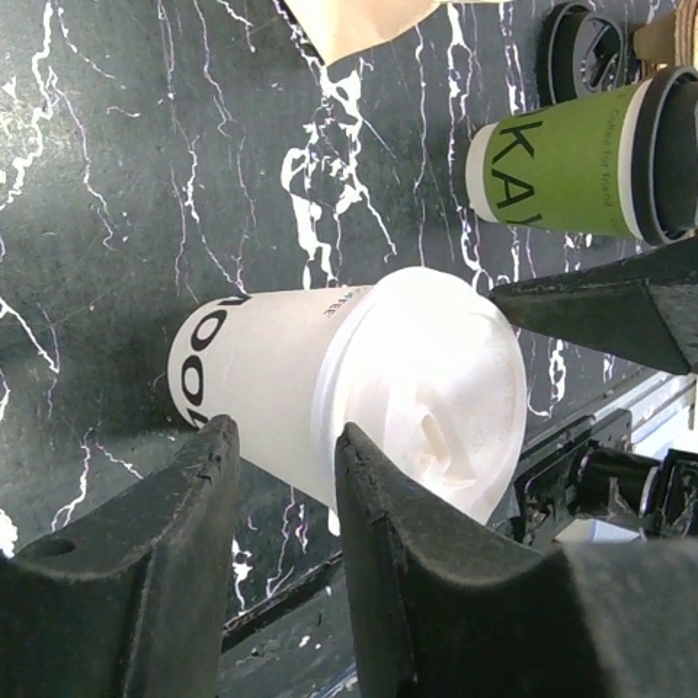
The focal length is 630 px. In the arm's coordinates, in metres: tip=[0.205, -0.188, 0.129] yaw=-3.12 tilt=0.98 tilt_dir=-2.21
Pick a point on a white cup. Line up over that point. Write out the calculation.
White cup: pixel (388, 355)
Where the gripper would land: (74, 365)
Error right in the picture ≈ 0.043 m
Error up in the picture ≈ 0.013 m
Picture right, in the arm's axes = (cos(yaw), sin(yaw)) = (cos(-3.12), sin(-3.12)) = (-1.000, -0.022)
Picture up, in the arm's axes = (-sin(yaw), cos(yaw)) = (0.022, -1.000)
Move = error right · picture right + error up · picture up = 0.043 · (-1.000, -0.022) + 0.013 · (0.022, -1.000) = (-0.043, -0.014) m
Goal = tip + move = (0.205, -0.188) + (-0.043, -0.014) = (0.162, -0.202) m
Length of the move = √((-0.043)² + (-0.014)²) = 0.045 m
Already lined up (within 0.02 m)? 0.045 ≥ 0.02, so no
